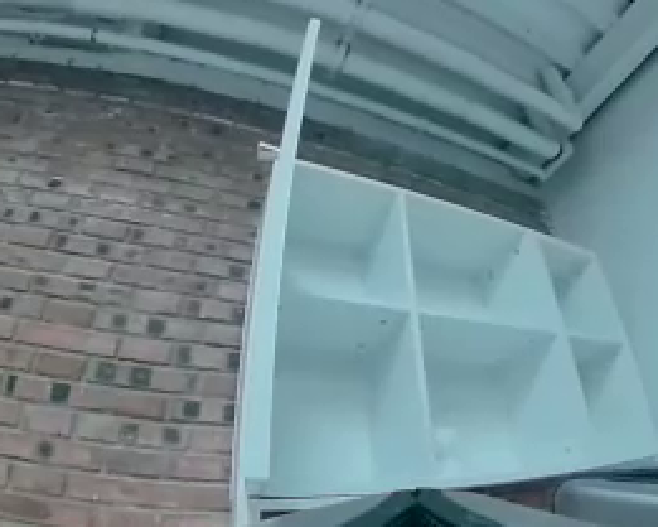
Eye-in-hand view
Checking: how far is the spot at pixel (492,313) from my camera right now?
Approximately 102.2 cm.
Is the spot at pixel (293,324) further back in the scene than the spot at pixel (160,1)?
no
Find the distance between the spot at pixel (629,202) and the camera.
I'd estimate 119.1 cm.
